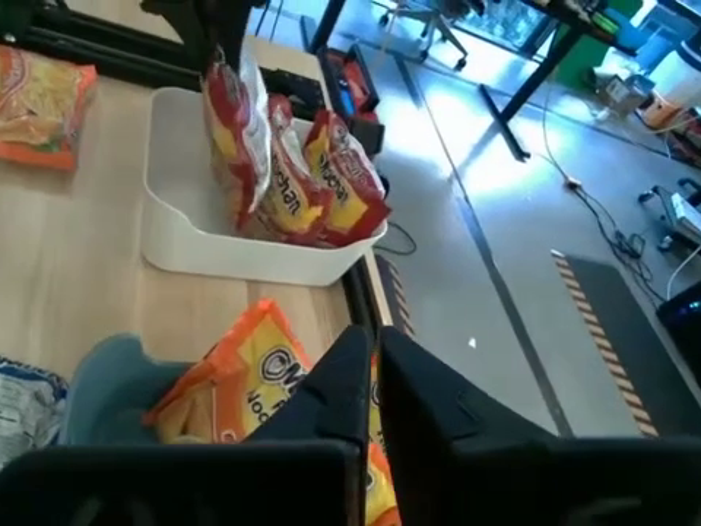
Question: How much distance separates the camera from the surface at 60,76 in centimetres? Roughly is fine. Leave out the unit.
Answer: 40

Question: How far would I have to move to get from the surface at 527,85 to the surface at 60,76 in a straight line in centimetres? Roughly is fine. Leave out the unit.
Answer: 317

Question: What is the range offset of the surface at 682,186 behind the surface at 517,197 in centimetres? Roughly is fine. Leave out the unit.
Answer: 121

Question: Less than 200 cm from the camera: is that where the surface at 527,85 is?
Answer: no

